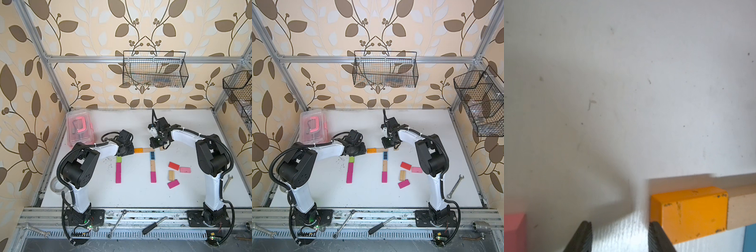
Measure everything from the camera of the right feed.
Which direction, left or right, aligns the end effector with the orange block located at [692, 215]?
right
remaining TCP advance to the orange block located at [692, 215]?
around 0.012 m
